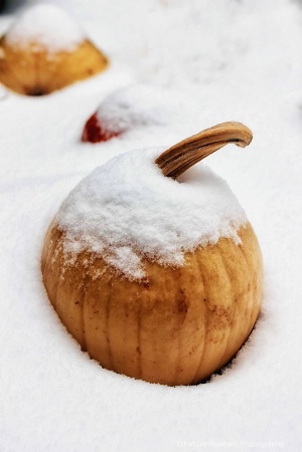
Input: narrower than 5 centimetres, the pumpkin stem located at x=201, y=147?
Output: yes
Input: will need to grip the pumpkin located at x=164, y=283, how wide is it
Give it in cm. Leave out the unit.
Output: 21.4
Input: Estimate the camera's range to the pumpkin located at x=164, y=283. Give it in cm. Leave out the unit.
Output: 71.3
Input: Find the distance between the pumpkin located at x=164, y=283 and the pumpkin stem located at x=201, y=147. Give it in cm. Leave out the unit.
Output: 13.8
